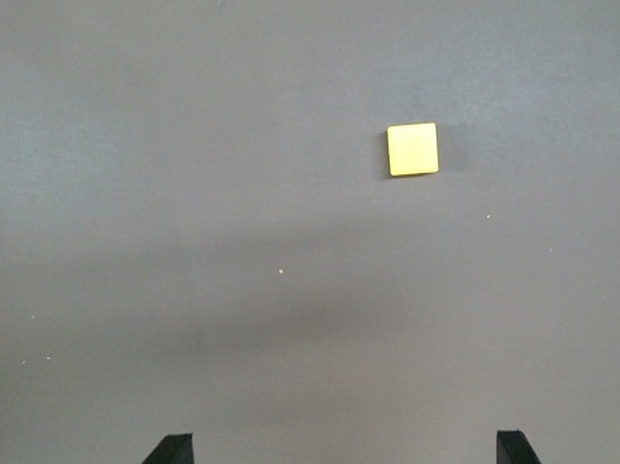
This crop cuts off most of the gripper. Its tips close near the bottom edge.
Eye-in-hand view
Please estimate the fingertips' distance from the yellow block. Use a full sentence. The yellow block sits 0.403 m from the gripper's fingertips.
